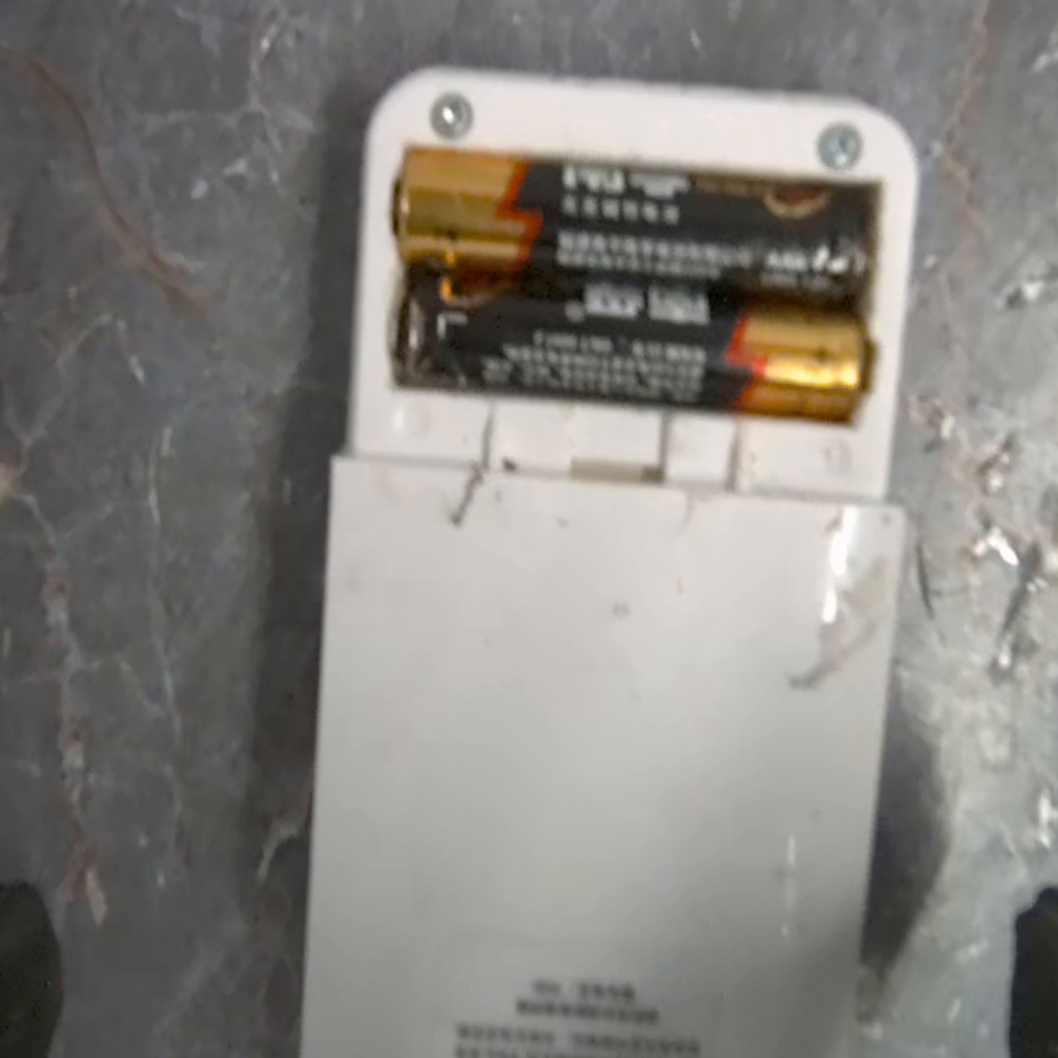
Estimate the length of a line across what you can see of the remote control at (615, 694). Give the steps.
Physical span: about 5.5 cm
Edge pixels: (318, 676), (893, 712)
Span in pixels = sqrt((893 - 318)^2 + (712 - 676)^2) = 576 px
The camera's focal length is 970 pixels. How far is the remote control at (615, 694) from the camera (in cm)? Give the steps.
Depth = focal length * physical span / span in pixels = 970 * 5.5 / 576 = 9.3 cm
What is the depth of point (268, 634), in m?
0.110
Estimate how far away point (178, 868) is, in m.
0.113
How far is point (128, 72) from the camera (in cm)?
10.5
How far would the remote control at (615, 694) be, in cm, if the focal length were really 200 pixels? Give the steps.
Depth = focal length * physical span / span in pixels = 200 * 5.5 / 576 = 1.9 cm
